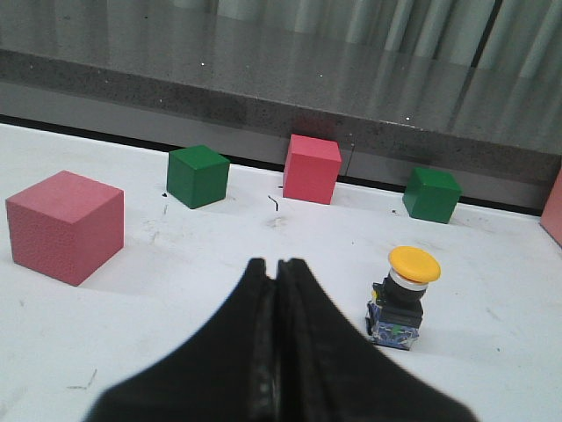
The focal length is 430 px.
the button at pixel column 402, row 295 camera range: 31.9 cm.
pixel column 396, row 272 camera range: 31.8 cm.
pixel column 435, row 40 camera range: 113.9 cm.
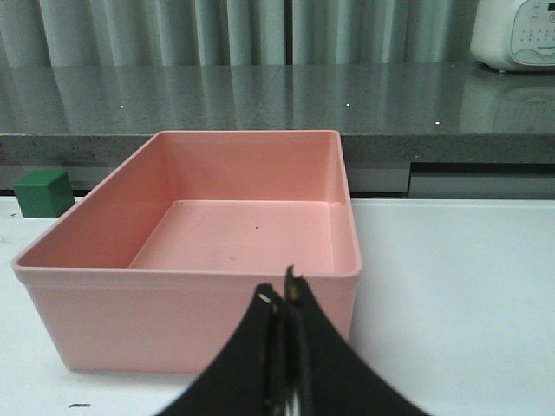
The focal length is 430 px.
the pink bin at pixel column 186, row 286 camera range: 29.2 cm.
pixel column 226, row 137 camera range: 56.8 cm.
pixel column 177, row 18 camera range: 114.9 cm.
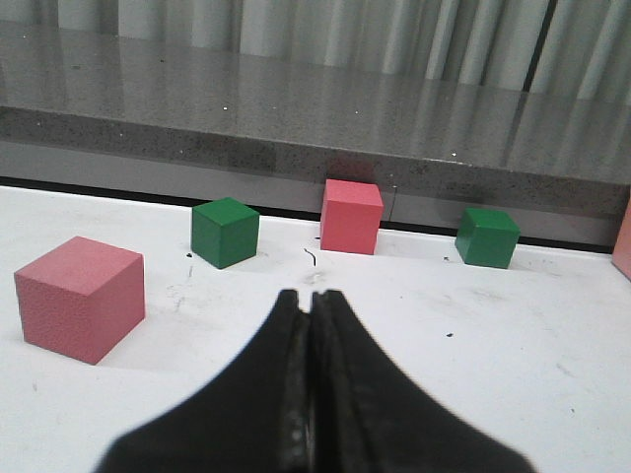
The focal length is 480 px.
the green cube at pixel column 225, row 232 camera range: 45.2 cm.
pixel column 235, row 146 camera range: 55.2 cm.
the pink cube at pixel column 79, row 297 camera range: 31.5 cm.
